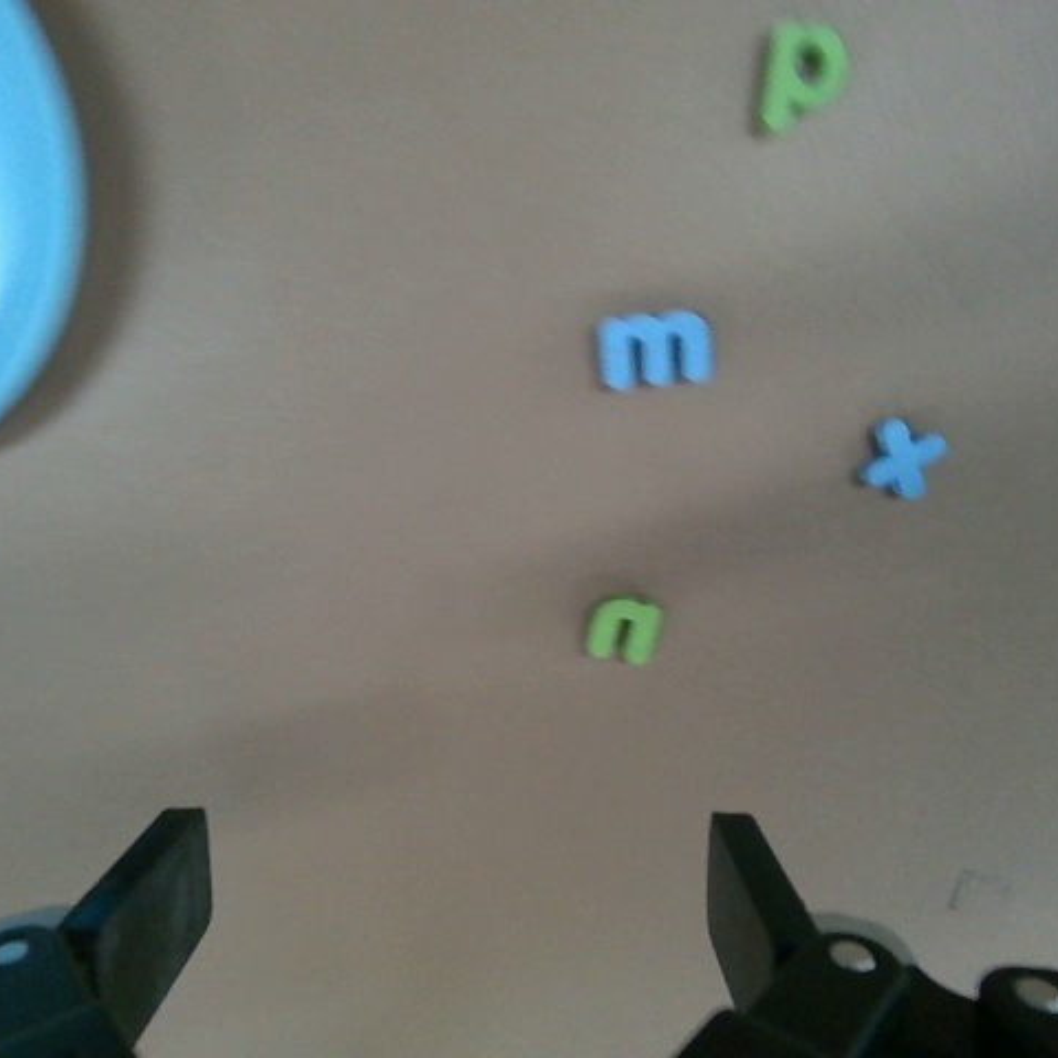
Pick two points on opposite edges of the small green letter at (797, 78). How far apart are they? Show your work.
Actual span ≈ 2.7 cm
Opposite edges: (765, 73), (844, 86)
Span in pixels = √((844 − 765)² + (86 − 73)²) = 80 px
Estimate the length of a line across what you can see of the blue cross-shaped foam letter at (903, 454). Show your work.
Actual span ≈ 2.0 cm
Opposite edges: (891, 488), (911, 435)
Span in pixels = √((911 − 891)² + (488 − 435)²) = 57 px
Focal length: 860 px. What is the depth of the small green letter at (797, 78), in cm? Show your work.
Depth = focal length × actual span / span in pixels = 860 × 2.7 / 80 = 29.0 cm
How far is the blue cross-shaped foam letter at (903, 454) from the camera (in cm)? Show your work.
Depth = focal length × actual span / span in pixels = 860 × 2.0 / 57 = 30.2 cm
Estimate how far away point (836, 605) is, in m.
0.328
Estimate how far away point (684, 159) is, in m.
0.288
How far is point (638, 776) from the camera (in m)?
0.343
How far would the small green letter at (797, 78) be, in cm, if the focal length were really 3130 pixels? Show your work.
Depth = focal length × actual span / span in pixels = 3130 × 2.7 / 80 = 105.6 cm
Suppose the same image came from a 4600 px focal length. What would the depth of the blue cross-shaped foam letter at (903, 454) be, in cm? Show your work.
Depth = focal length × actual span / span in pixels = 4600 × 2.0 / 57 = 161.4 cm
